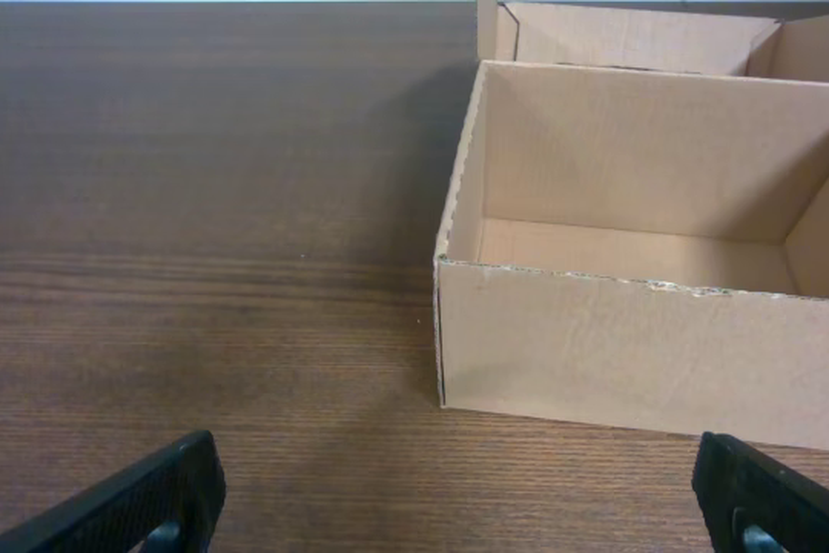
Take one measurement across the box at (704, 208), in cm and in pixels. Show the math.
Real span ≈ 16.8 cm
Opposite edges: (689, 434), (713, 76)
Span in pixels = √((713 - 689)² + (434 - 76)²) = 359 px
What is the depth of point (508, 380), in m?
0.206
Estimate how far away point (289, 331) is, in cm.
26.4
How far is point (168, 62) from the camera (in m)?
0.460
